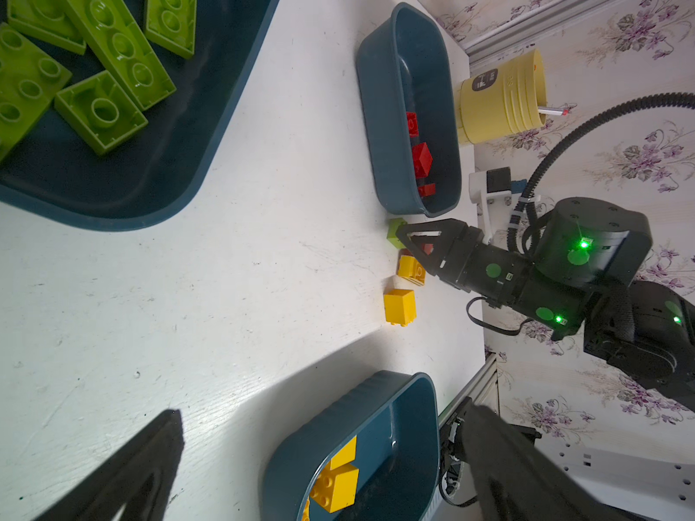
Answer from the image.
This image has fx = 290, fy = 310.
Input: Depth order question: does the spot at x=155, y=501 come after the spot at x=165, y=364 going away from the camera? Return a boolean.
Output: false
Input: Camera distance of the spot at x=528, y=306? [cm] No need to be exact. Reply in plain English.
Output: From where the picture was taken, the spot at x=528, y=306 is about 33 centimeters away.
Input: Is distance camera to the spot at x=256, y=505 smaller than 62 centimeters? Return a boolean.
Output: true
